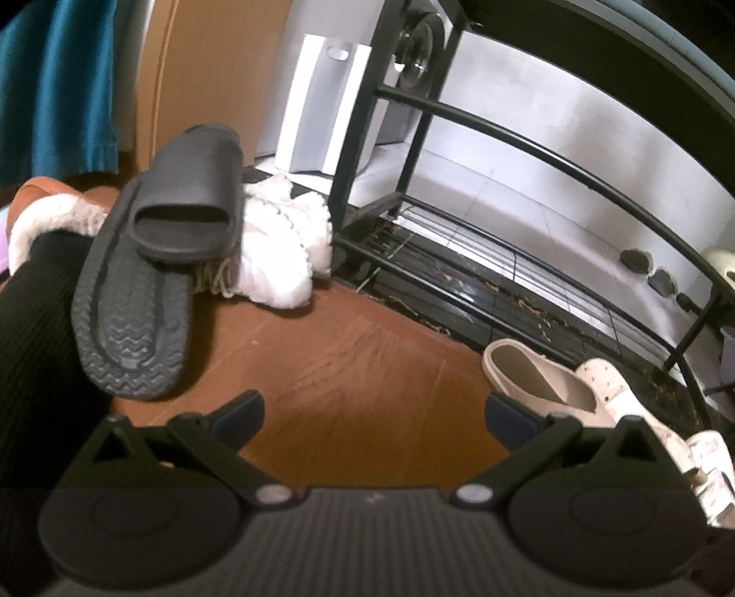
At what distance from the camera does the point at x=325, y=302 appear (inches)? around 15.9 in
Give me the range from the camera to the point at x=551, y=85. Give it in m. around 1.173 m
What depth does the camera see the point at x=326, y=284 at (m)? around 0.433 m
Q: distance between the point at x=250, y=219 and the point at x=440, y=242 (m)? around 0.426 m
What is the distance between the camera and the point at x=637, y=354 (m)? around 0.573 m
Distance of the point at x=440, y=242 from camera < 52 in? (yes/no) yes
